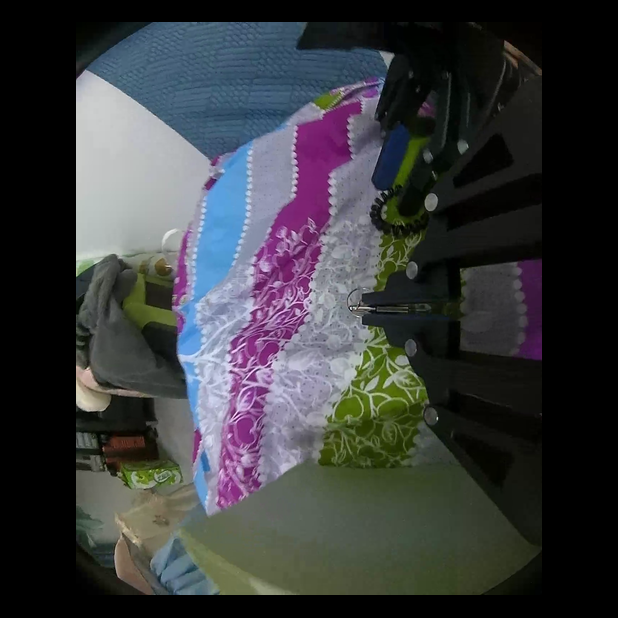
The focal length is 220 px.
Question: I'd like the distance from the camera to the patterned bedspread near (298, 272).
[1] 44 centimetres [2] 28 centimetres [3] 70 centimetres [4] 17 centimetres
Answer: 4

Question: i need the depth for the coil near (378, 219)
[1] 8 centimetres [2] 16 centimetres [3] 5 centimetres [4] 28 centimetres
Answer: 2

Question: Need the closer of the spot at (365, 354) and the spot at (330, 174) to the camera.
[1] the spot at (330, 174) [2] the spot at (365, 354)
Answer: 2

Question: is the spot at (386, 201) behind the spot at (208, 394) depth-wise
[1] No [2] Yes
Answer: 1

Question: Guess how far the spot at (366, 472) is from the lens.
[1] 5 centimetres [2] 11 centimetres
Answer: 2

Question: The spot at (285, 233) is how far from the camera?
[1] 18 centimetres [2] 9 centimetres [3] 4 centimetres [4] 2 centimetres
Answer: 1

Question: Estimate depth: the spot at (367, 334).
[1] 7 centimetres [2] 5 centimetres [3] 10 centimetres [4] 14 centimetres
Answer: 4

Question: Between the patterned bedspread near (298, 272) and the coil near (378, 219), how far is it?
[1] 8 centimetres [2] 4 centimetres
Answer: 1

